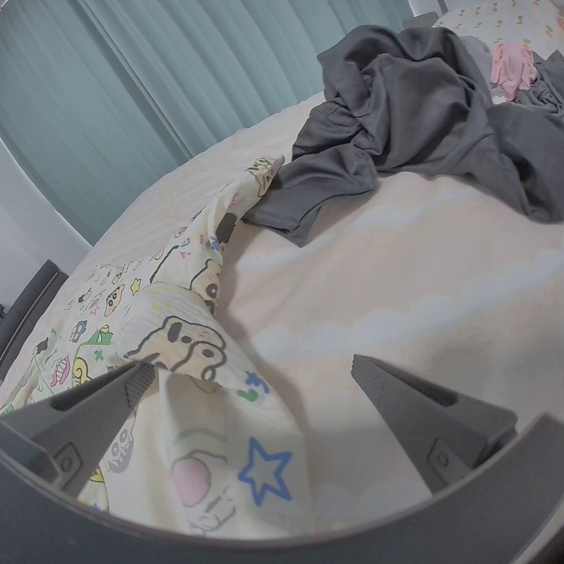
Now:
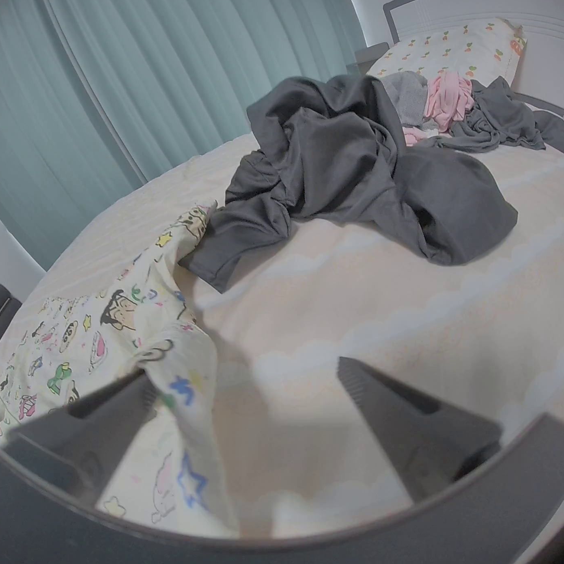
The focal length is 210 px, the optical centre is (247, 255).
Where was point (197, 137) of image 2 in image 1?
[243, 113]
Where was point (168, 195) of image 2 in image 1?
[219, 165]
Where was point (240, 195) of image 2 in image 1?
[309, 149]
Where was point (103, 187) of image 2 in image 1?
[148, 165]
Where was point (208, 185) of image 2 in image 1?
[264, 149]
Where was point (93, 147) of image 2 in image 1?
[138, 126]
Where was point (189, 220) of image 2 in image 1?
[254, 168]
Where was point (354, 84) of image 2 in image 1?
[432, 34]
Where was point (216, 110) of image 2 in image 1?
[261, 83]
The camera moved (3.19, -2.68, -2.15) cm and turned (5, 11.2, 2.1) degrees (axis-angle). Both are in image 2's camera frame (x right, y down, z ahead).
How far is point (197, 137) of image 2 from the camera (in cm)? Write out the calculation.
Same point in image 1: (243, 113)
Lens distortion: too large to triangulate
Depth ≈ 117.7 cm
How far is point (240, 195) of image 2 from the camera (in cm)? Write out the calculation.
Same point in image 1: (309, 149)
Lens distortion: too large to triangulate
Depth ≈ 26.0 cm
